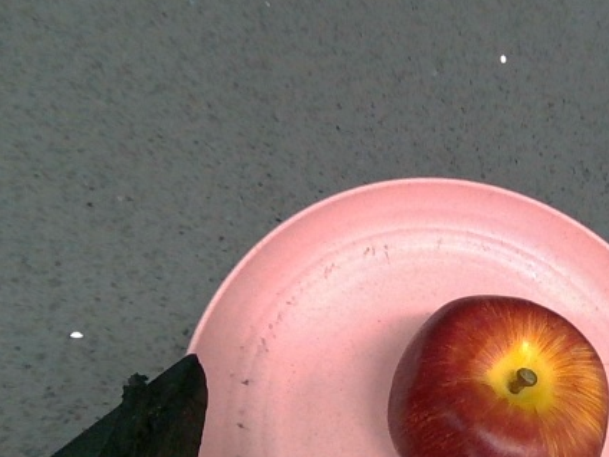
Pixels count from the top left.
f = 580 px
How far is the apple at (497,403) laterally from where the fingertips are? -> 2.5 cm to the right to line up with the apple at (497,403).
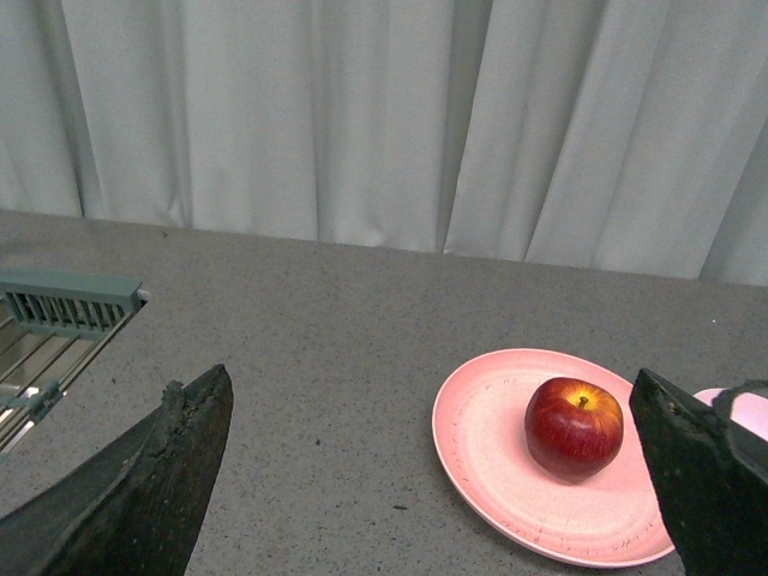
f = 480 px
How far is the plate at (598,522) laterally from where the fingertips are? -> 16.3 cm to the right to line up with the plate at (598,522).
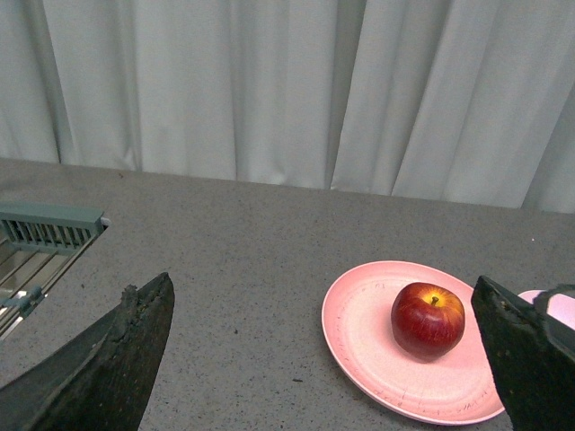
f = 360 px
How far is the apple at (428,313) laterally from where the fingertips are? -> 13.9 cm to the right to line up with the apple at (428,313).
